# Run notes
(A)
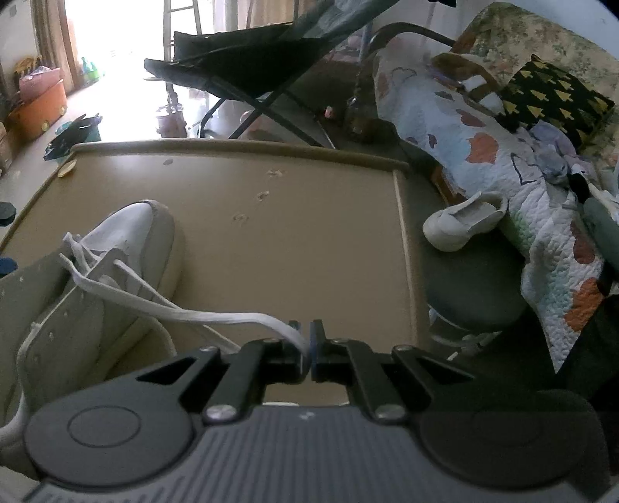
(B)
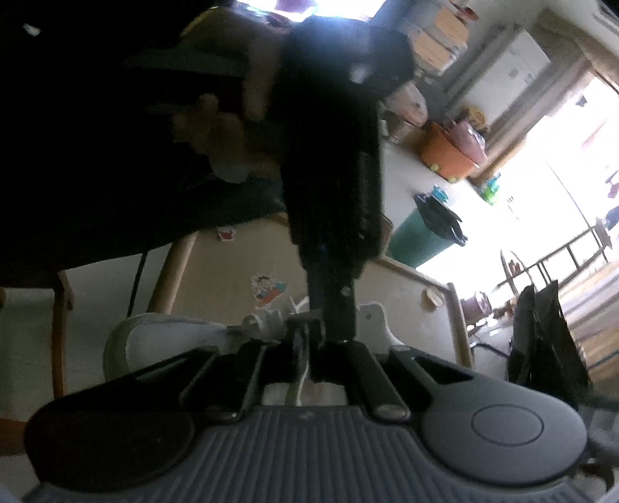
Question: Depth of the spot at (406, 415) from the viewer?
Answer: 5.4 cm

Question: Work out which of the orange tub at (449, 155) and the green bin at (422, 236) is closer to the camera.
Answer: The green bin

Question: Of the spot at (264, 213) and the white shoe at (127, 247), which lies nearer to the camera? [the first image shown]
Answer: The white shoe at (127, 247)

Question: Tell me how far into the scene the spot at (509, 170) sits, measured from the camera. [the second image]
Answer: 255.3 cm

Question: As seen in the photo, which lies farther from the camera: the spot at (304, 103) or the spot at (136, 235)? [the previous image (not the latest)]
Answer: The spot at (304, 103)

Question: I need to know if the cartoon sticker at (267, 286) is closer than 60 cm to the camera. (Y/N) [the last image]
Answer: Y

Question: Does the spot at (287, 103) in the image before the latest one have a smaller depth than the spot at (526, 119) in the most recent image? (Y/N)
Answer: Y

